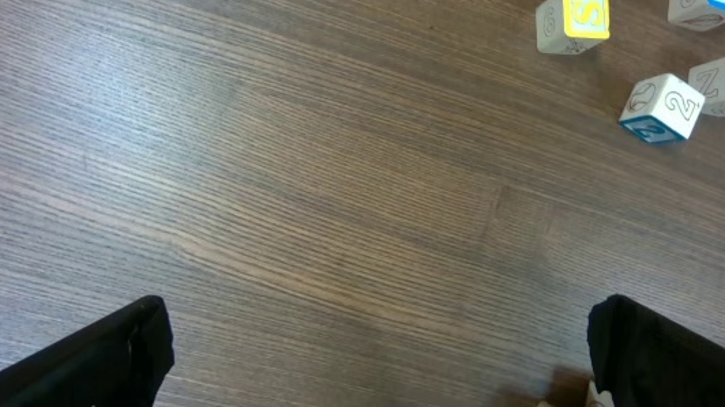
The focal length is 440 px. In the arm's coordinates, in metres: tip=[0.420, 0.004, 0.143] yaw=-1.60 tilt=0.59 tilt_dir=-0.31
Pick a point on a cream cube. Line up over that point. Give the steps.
Cream cube: pixel (664, 105)
Where the gripper would land: (335, 252)
Offset right in the picture ≈ 0.189 m
Offset up in the picture ≈ 0.088 m
Picture right, in the arm's axes = (cos(yaw), sin(yaw)) = (cos(-1.60), sin(-1.60)) = (-0.029, -1.000)
Picture up, in the arm's axes = (-sin(yaw), cos(yaw)) = (1.000, -0.029)
Move = offset right × picture right + offset up × picture up = 0.189 × (-0.029, -1.000) + 0.088 × (1.000, -0.029) = (0.083, -0.192) m
Goal = tip + move = (0.420, 0.004) + (0.083, -0.192) = (0.503, -0.188) m
Length of the move = √(0.083² + (-0.192)²) = 0.209 m
Lined up already (within 0.02 m)? 0.209 ≥ 0.02, so no
